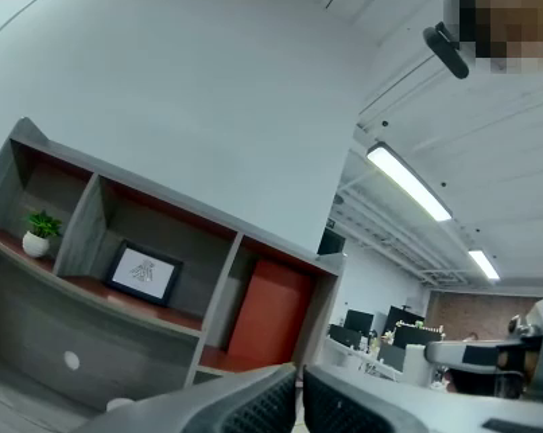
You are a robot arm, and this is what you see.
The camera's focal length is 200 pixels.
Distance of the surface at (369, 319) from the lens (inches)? About 98.4 in
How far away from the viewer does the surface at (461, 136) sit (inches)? About 53.7 in
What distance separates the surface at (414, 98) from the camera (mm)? About 1382 mm
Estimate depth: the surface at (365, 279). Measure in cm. About 361.9 cm
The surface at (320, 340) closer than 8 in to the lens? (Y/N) N
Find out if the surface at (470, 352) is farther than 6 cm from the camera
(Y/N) Y
